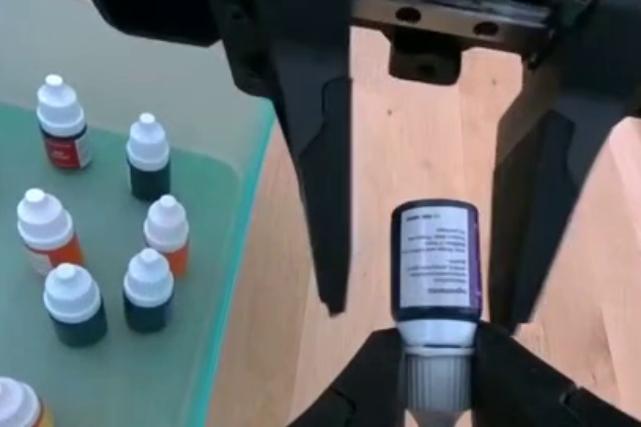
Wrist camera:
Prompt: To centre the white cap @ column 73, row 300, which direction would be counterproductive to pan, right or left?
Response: right

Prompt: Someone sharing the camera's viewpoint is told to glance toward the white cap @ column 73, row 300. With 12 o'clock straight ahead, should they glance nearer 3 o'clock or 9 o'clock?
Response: 9 o'clock

